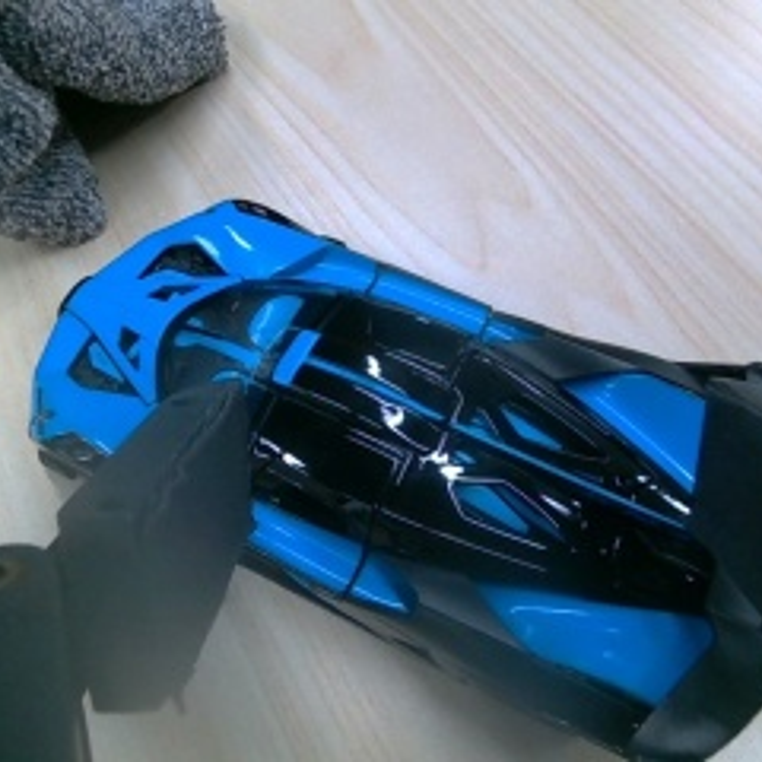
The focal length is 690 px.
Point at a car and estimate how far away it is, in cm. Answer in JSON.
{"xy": [474, 439], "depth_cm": 11.5}
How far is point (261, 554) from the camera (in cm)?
11.9
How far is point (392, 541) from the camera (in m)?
0.112
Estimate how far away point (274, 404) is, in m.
0.118
